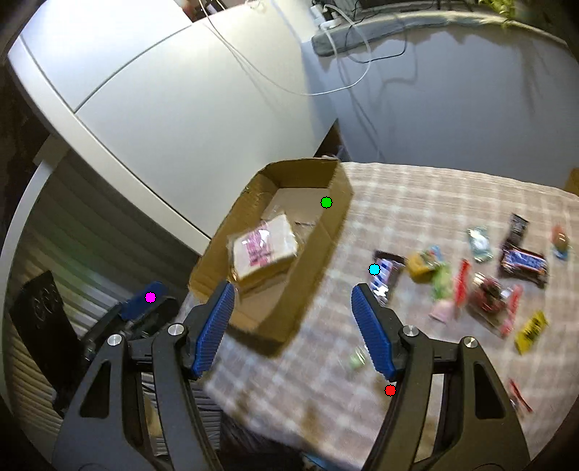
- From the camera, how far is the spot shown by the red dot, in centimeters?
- 16.6 cm
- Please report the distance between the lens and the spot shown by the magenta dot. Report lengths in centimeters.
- 19.0 cm
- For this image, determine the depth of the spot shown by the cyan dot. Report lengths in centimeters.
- 24.0 cm
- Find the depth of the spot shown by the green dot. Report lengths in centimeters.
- 27.0 cm
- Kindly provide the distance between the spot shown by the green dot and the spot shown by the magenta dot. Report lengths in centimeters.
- 23.0 cm
